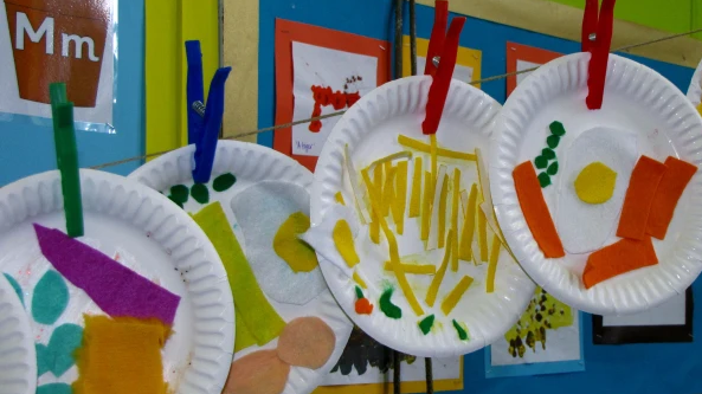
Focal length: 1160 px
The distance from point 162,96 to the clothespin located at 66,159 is seven inches.
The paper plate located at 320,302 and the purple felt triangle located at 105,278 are five inches apart.
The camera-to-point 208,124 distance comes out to twenty-seven inches.
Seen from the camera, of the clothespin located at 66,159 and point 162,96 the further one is point 162,96.
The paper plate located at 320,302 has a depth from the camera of twenty-eight inches.
